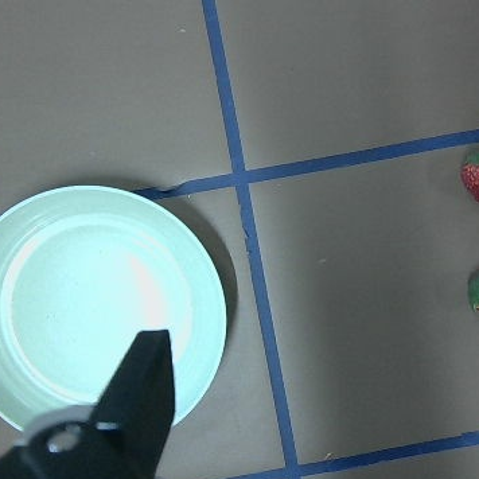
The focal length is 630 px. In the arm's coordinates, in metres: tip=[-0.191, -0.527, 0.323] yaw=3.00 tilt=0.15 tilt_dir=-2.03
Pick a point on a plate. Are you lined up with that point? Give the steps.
Plate: pixel (81, 268)
Spot straight below the gripper: (321, 216)
Offset right in the image ≈ -0.175 m
Offset up in the image ≈ -0.033 m
Image right, in the arm's axes = (cos(yaw), sin(yaw)) = (cos(3.00), sin(3.00)) = (-0.990, 0.141)
Image up, in the arm's axes = (-sin(yaw), cos(yaw)) = (-0.141, -0.990)
Move = offset right * image right + offset up * image up = -0.175 * (-0.990, 0.141) + (-0.033) * (-0.141, -0.990) = (0.178, 0.008) m
Goal = tip + move = (-0.191, -0.527) + (0.178, 0.008) = (-0.013, -0.519) m
Distance to move = sqrt(0.178^2 + 0.008^2) = 0.178 m
Lined up (within 0.02 m)? 0.178 >= 0.02, so no
